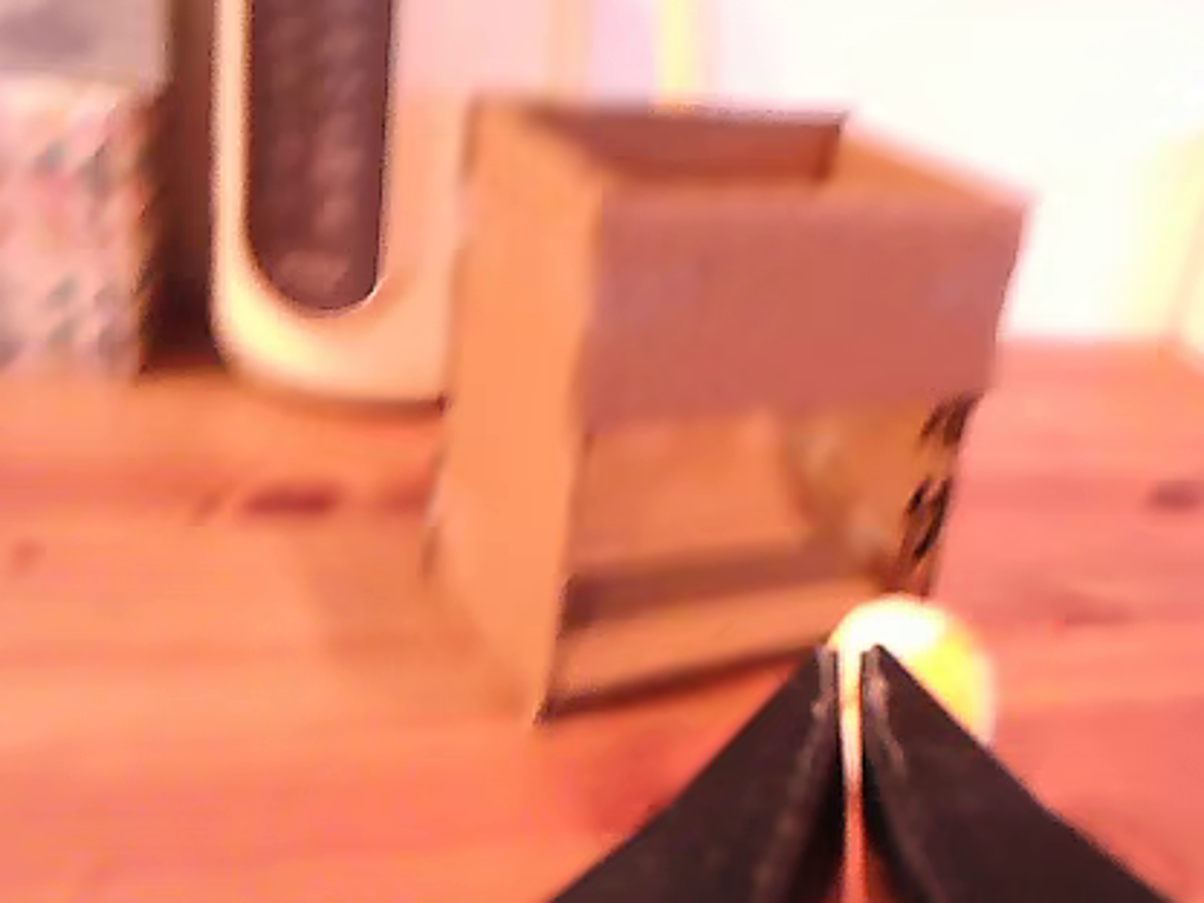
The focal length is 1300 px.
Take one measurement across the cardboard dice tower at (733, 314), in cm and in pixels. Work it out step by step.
True span: about 19.3 cm
Edge pixels: (698, 671), (753, 115)
Span in pixels = sqrt((753 - 698)^2 + (671 - 115)^2) = 559 px
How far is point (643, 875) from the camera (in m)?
0.084
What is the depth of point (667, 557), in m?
0.418
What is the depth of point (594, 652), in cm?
41.3
